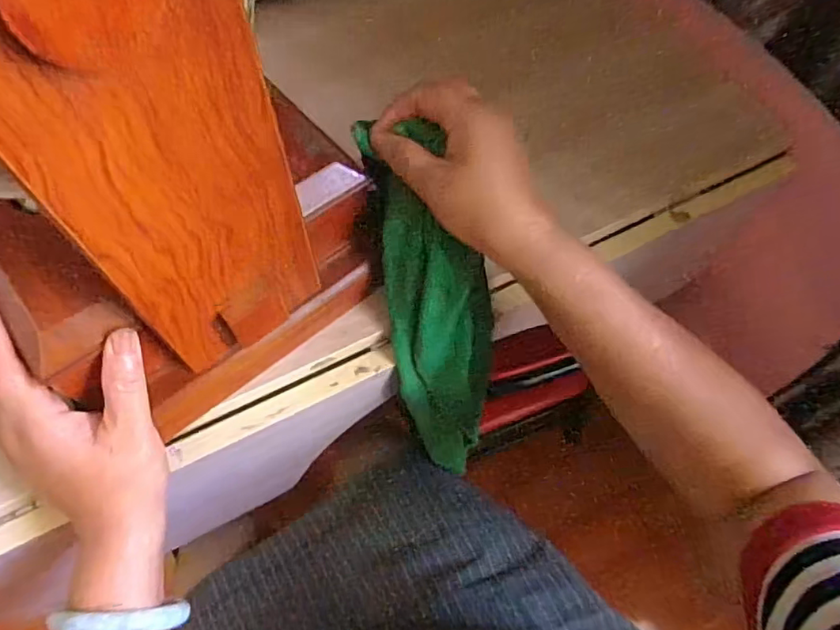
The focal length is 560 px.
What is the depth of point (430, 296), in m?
0.39
